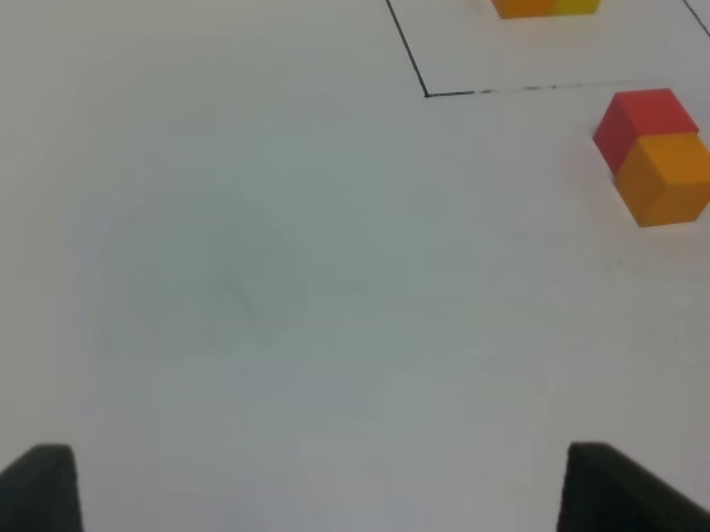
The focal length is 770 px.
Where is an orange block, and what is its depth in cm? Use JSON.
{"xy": [663, 179], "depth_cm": 45.2}
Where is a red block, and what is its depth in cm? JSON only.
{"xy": [649, 111], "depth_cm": 48.6}
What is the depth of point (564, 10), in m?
0.60
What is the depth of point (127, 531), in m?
0.35
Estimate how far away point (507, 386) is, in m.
0.41
